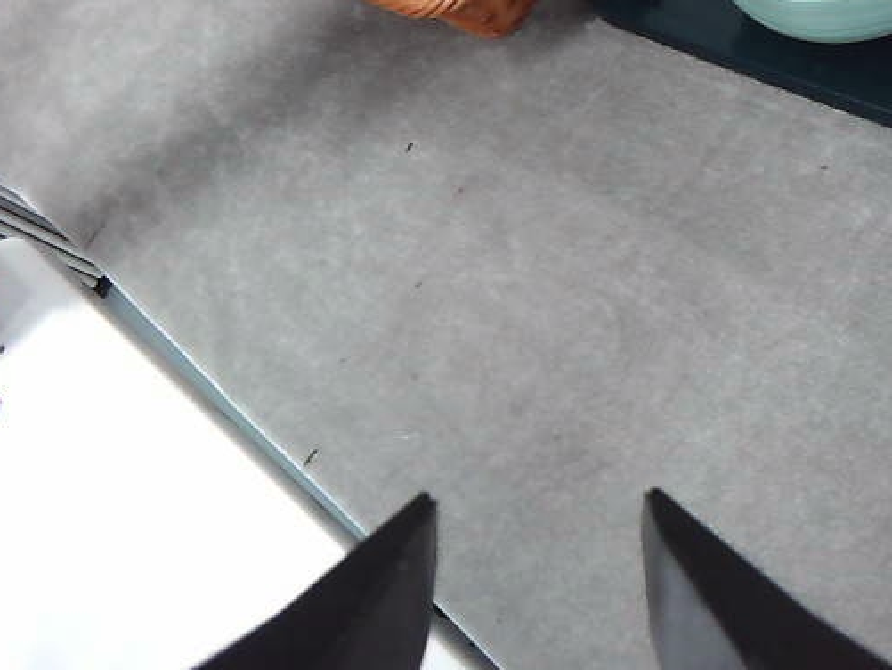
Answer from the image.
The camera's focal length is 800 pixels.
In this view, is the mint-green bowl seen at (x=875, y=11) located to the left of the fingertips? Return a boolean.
False
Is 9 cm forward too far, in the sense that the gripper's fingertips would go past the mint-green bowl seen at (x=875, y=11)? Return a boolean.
False
